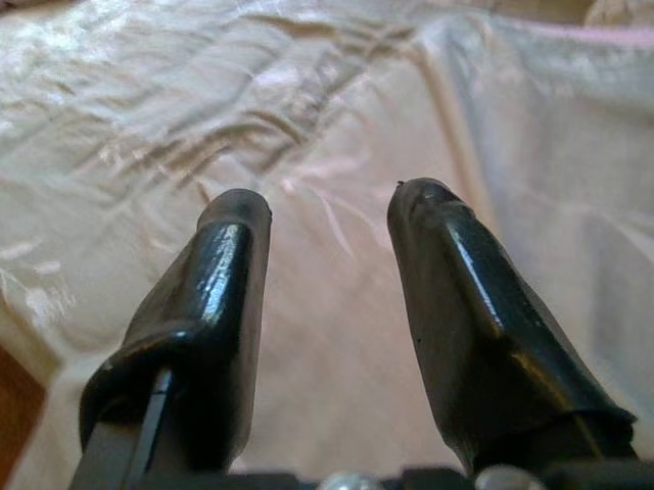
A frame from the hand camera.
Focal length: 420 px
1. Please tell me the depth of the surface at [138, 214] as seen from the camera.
about 49.5 centimeters
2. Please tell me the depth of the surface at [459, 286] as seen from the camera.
about 6.3 centimeters
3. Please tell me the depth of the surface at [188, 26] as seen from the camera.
about 74.1 centimeters
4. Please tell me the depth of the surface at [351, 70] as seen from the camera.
about 58.6 centimeters
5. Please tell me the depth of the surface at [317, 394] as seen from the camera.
about 22.2 centimeters
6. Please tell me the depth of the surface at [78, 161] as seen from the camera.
about 57.3 centimeters
